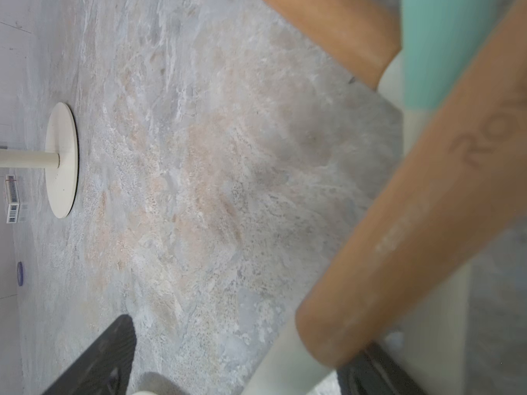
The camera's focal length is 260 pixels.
hand-frame displacement to the wooden handle @ (348, 24) (inches; count right and down and forward as positive) = +1, -4, +1
